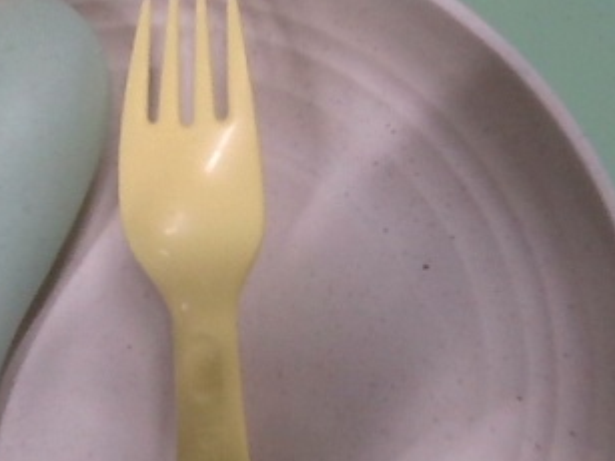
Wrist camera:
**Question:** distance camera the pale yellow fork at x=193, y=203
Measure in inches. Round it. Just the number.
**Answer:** 6

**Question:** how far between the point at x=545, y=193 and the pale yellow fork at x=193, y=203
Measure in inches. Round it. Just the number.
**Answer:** 3

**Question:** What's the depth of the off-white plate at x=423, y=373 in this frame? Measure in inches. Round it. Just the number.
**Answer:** 7

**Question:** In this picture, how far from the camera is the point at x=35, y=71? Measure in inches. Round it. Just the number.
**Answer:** 5

